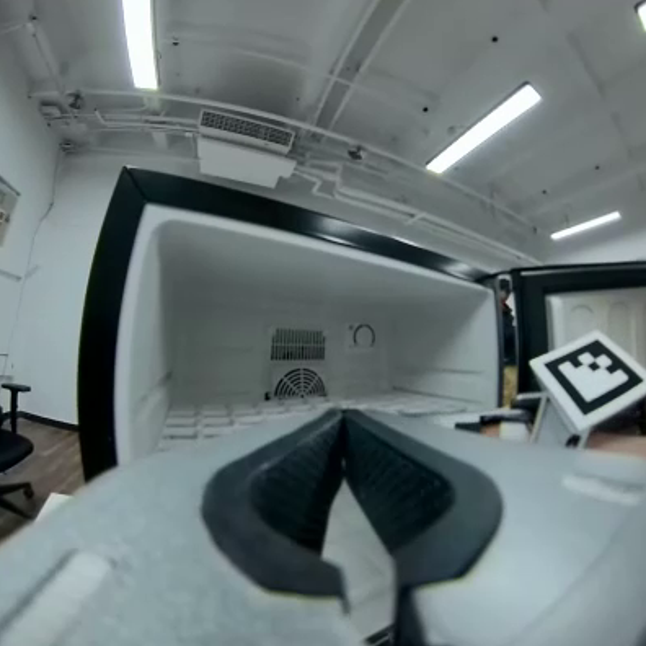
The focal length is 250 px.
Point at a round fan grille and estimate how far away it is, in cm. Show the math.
Location: (299, 384)
Opposite edges: (275, 384), (321, 381)
Span in pixels = sqrt((321 - 275)^2 + (384 - 381)^2) = 46 px
Real span: about 6.9 cm
Distance = focal length * real span / span in pixels = 250 * 6.9 / 46 = 37.5 cm
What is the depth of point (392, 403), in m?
0.336
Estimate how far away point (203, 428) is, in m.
0.203
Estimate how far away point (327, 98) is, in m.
2.045
